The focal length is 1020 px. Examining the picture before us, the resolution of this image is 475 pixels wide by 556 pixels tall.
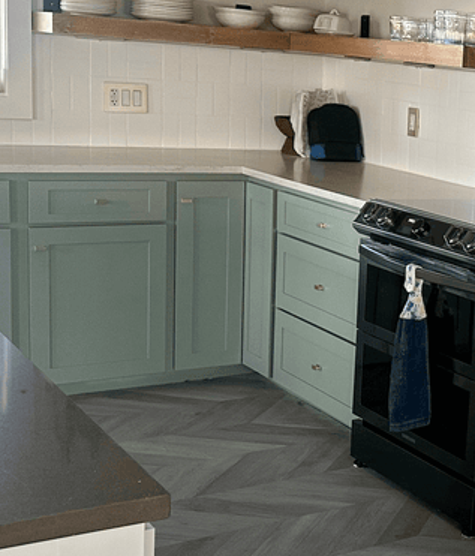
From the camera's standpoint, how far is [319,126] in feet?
15.1

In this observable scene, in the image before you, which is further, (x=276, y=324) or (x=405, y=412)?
(x=276, y=324)

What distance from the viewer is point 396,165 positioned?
176 inches

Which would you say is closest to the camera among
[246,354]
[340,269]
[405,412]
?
[405,412]

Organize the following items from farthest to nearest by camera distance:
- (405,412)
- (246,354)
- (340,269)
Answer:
(246,354)
(340,269)
(405,412)

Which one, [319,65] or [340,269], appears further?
[319,65]

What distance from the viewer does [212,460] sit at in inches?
138

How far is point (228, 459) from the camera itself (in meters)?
3.53

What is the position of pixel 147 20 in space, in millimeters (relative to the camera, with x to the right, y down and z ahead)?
(-383, -1099, 4319)

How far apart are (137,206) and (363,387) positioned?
1.19 metres

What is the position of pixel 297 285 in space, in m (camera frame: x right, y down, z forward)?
(0.23, 0.03, 3.88)

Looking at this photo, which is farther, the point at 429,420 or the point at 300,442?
the point at 300,442

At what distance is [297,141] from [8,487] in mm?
3791

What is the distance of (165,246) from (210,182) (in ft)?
1.04

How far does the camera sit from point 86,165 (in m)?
3.84

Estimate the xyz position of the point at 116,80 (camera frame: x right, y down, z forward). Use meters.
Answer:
(-0.54, -0.88, 4.51)

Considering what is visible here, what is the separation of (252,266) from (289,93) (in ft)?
3.66

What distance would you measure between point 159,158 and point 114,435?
118cm

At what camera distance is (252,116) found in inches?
190

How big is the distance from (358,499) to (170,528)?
2.07 feet

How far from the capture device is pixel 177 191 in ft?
13.3

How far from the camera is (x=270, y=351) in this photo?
13.5 ft

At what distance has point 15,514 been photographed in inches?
38.6
